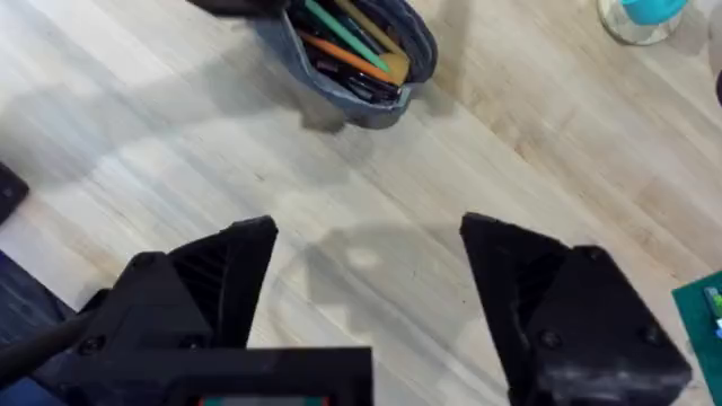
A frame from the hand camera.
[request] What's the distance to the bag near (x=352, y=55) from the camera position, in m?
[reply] roughly 0.422 meters
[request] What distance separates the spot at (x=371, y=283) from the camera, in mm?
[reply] roughly 462 millimeters
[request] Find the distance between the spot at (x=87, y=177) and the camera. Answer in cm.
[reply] roughly 45.1 centimeters
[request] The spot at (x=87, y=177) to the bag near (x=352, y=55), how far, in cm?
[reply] roughly 31.8 centimeters
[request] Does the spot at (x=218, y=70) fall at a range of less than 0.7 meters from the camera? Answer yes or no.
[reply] yes
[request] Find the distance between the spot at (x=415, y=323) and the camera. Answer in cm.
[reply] roughly 46.2 centimeters
